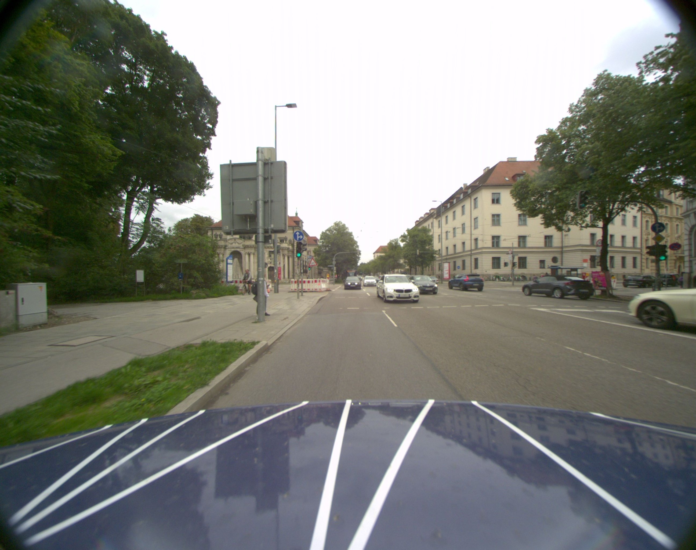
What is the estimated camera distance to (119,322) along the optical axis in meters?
8.11

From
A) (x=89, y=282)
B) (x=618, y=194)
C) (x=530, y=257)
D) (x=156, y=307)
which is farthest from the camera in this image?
(x=530, y=257)

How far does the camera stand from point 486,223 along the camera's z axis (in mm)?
46748

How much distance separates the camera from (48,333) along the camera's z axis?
266 inches

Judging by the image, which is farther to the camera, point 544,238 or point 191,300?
point 544,238

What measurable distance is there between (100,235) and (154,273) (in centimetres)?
904

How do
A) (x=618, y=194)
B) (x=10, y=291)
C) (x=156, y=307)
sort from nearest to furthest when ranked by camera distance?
1. (x=10, y=291)
2. (x=156, y=307)
3. (x=618, y=194)

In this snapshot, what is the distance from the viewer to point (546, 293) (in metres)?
16.1

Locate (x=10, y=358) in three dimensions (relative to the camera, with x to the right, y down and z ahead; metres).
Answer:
(-6.45, 1.54, 4.65)

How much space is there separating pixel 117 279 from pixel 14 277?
991 cm

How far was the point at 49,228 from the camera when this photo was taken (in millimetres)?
17927

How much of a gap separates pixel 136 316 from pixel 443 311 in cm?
1189

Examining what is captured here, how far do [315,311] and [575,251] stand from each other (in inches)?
2150

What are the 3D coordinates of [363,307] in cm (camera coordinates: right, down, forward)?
(67, 142, 1166)

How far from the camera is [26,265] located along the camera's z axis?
6.50m

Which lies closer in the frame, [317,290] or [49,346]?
[49,346]

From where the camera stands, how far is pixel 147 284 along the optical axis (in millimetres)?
15881

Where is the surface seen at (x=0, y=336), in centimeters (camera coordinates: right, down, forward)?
(-838, 141, 588)

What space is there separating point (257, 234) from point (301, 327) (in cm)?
324

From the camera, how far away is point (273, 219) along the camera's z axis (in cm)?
781

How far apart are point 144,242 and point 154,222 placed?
2513 millimetres

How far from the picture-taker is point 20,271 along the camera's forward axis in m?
6.19

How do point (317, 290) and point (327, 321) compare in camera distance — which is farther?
point (317, 290)
